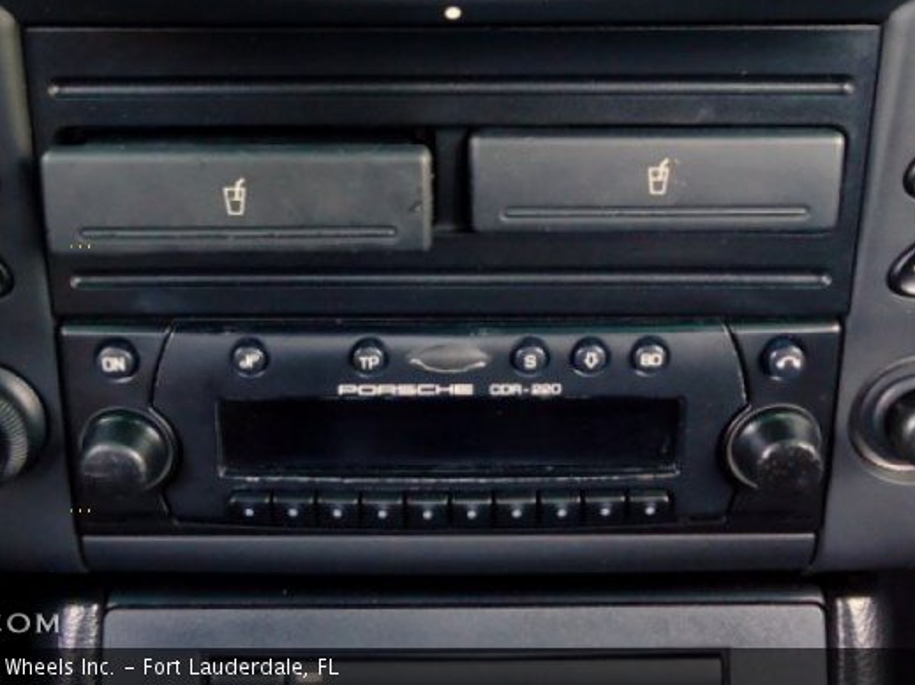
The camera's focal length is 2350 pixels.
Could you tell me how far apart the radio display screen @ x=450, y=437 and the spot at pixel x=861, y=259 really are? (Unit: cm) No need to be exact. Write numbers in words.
Eleven centimetres.
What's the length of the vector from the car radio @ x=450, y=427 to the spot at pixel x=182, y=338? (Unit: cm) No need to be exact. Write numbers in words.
Seven centimetres.
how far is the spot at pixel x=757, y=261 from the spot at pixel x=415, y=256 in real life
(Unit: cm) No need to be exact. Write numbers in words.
Eight centimetres.
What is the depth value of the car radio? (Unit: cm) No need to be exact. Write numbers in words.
Sixty centimetres.
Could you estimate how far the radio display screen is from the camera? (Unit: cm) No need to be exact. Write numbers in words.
Sixty centimetres.
